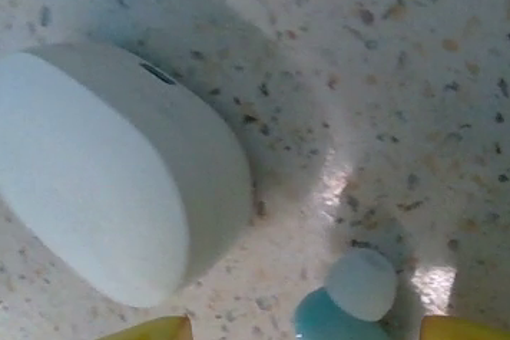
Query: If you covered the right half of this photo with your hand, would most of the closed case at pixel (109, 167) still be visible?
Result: yes
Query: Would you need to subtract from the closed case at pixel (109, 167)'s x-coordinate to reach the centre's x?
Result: no
